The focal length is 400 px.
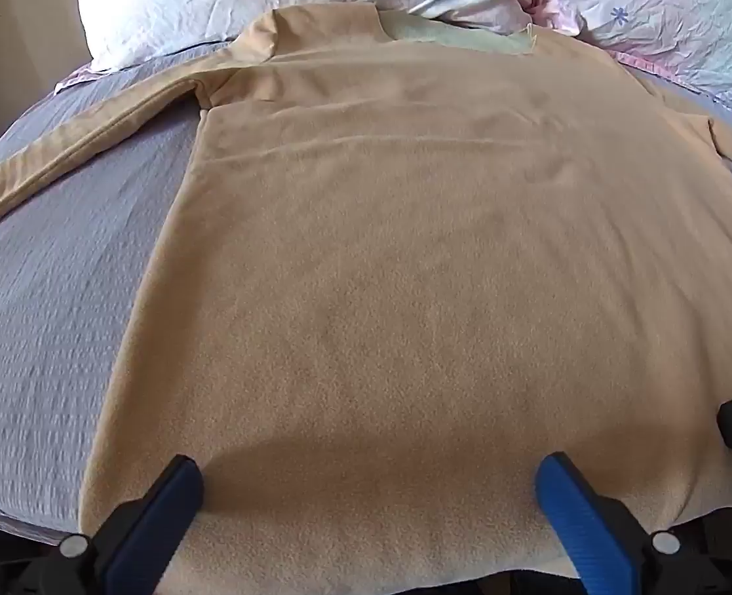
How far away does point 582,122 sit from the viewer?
0.779ft

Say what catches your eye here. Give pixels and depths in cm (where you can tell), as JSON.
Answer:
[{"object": "tan long-sleeved shirt", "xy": [407, 263], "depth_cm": 15.2}, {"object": "grey-purple bed sheet", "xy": [14, 341]}]

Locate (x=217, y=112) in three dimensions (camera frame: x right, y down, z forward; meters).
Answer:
(-0.094, -0.121, 0.227)

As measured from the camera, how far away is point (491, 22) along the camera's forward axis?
0.36 metres

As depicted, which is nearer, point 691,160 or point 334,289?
point 334,289

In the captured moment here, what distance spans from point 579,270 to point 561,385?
5.7cm

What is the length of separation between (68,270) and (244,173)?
0.340 feet

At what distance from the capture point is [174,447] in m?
0.10

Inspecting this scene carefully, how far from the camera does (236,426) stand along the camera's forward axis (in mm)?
110

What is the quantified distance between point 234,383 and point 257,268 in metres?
0.05

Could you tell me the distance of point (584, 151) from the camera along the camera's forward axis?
0.690ft

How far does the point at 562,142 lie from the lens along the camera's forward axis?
215 mm

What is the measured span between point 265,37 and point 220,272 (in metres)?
0.29

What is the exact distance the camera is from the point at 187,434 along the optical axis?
4.25 inches

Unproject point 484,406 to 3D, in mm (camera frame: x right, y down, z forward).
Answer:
(36, 33, 115)

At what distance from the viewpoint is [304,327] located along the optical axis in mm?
133

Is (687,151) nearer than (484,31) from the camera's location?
Yes

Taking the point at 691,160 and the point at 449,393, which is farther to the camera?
the point at 691,160
